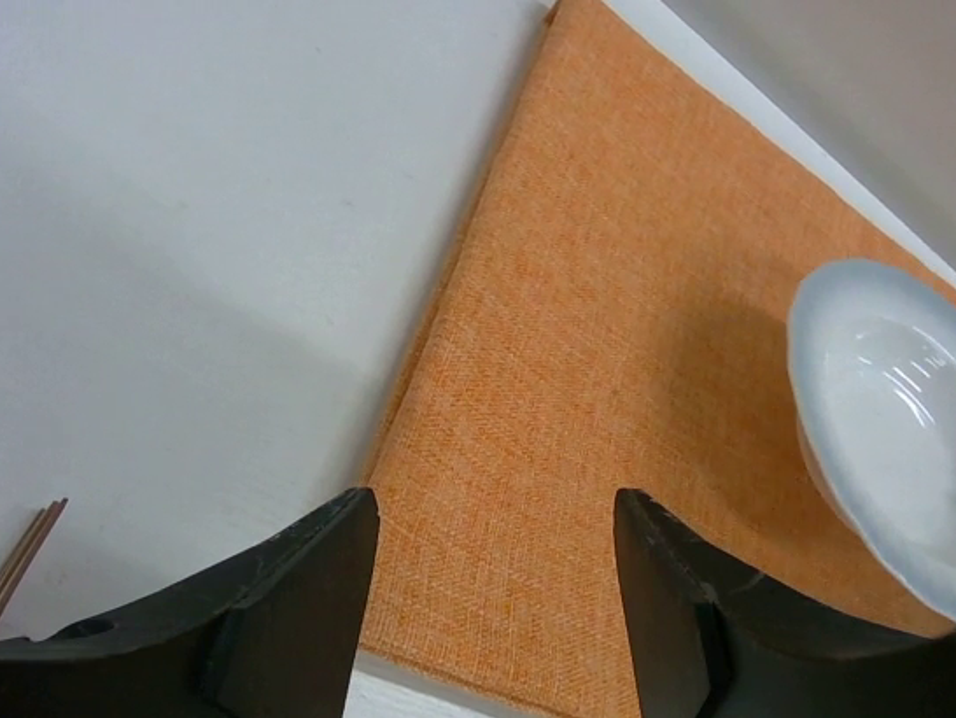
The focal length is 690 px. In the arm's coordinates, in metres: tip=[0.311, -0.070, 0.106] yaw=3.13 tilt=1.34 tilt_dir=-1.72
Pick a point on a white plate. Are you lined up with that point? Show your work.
White plate: pixel (918, 419)
Going straight down, the gripper lands at: (360, 585)
Gap right in the image ≈ 0.252 m
Gap up in the image ≈ 0.094 m
Image right, in the arm's axes = (cos(yaw), sin(yaw)) = (cos(3.13), sin(3.13)) = (-1.000, 0.012)
Image up, in the arm's axes = (-sin(yaw), cos(yaw)) = (-0.012, -1.000)
Move = gap right × image right + gap up × image up = 0.252 × (-1.000, 0.012) + 0.094 × (-0.012, -1.000) = (-0.253, -0.091) m
Target = tip + move = (0.311, -0.070) + (-0.253, -0.091) = (0.058, -0.161) m
Length of the move = √((-0.253)² + (-0.091)²) = 0.269 m
Lined up (within 0.02 m)? 0.269 ≥ 0.02, so no
